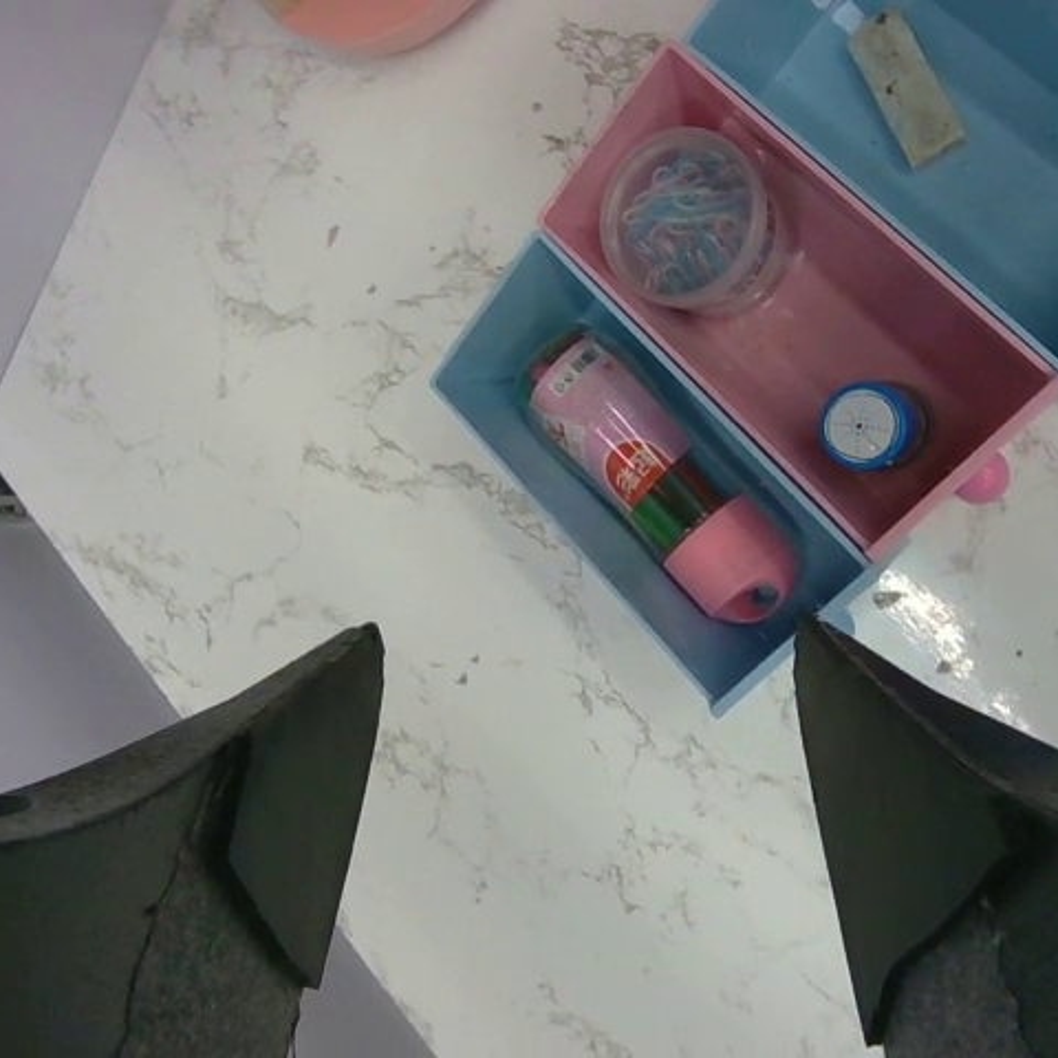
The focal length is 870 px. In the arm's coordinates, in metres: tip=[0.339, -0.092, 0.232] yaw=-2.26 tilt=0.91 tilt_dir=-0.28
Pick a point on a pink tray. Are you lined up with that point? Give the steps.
Pink tray: pixel (862, 309)
Spot straight below the gripper: (840, 544)
Offset right in the picture ≈ 0.008 m
Offset up in the picture ≈ 0.091 m
Picture right, in the arm's axes = (cos(yaw), sin(yaw)) = (cos(-2.26), sin(-2.26)) = (-0.636, -0.772)
Picture up, in the arm's axes = (-sin(yaw), cos(yaw)) = (0.772, -0.636)
Move = offset right × picture right + offset up × picture up = 0.008 × (-0.636, -0.772) + 0.091 × (0.772, -0.636) = (0.065, -0.064) m
Goal = tip + move = (0.339, -0.092) + (0.065, -0.064) = (0.404, -0.156) m
Distance to move = √(0.065² + (-0.064)²) = 0.091 m
Lined up (within 0.02 m)? 0.091 ≥ 0.02, so no
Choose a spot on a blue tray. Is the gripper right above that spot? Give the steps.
Blue tray: pixel (545, 296)
Spot straight below the gripper: (840, 544)
Offset right in the picture ≈ -0.104 m
Offset up in the picture ≈ 0.097 m
Picture right, in the arm's axes = (cos(yaw), sin(yaw)) = (cos(-2.26), sin(-2.26)) = (-0.636, -0.772)
Picture up, in the arm's axes = (-sin(yaw), cos(yaw)) = (0.772, -0.636)
Move = offset right × picture right + offset up × picture up = -0.104 × (-0.636, -0.772) + 0.097 × (0.772, -0.636) = (0.141, 0.019) m
Goal = tip + move = (0.339, -0.092) + (0.141, 0.019) = (0.480, -0.073) m
Distance to move = √(0.141² + 0.019²) = 0.142 m
Lined up (within 0.02 m)? 0.142 ≥ 0.02, so no
